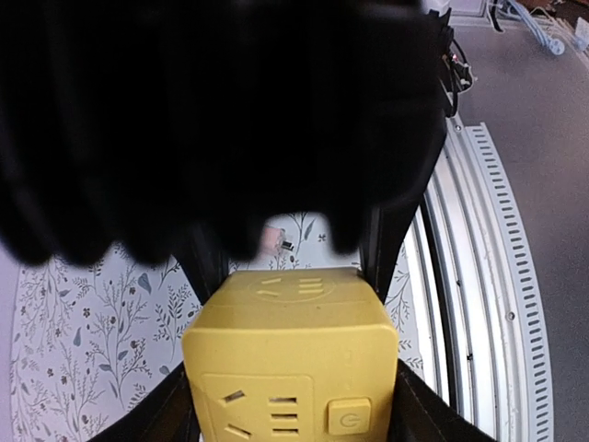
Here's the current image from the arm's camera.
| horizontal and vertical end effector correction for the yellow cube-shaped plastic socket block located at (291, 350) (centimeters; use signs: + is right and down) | [0, -2] |
